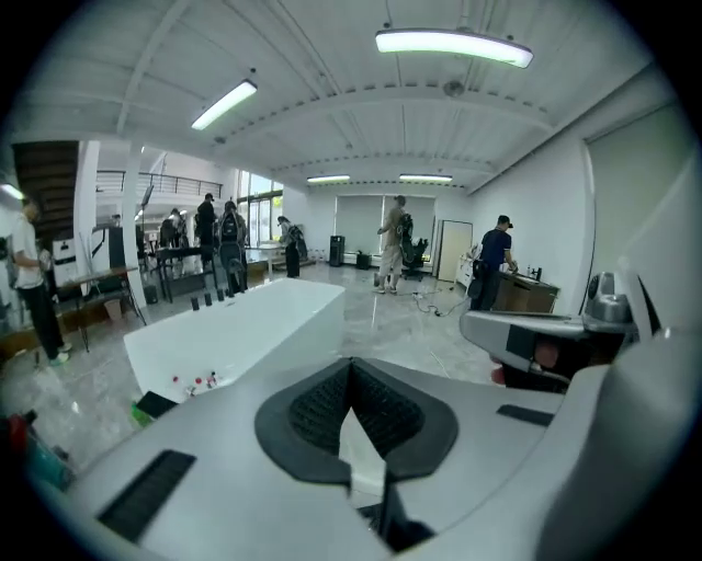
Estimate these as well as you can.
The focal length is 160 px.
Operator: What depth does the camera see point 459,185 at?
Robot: 412 cm
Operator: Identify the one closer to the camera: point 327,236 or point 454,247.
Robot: point 454,247
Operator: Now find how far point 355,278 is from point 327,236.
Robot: 219 cm
